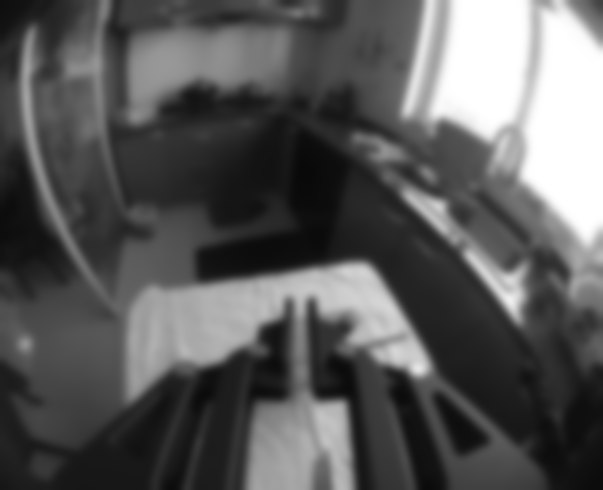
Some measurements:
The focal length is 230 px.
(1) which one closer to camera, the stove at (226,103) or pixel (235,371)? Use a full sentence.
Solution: In this photo, of the stove at (226,103) and pixel (235,371), the one closer to the camera is pixel (235,371).
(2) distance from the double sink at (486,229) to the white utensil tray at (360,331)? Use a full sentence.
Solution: The double sink at (486,229) and the white utensil tray at (360,331) are 895 millimetres apart.
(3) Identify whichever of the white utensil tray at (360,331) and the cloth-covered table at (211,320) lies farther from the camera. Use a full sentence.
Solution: From the camera's viewpoint, the farther of the white utensil tray at (360,331) and the cloth-covered table at (211,320) is the cloth-covered table.
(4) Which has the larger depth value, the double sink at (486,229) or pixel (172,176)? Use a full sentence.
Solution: When the double sink at (486,229) and pixel (172,176) are compared by camera distance, the farther is pixel (172,176).
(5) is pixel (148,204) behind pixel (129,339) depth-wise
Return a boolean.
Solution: True
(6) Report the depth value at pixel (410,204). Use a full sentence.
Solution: In camera coordinates, pixel (410,204) has a depth of 687 millimetres.
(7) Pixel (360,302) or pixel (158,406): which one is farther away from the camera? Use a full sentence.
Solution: Seen from the camera, of pixel (360,302) and pixel (158,406) the further one is pixel (360,302).
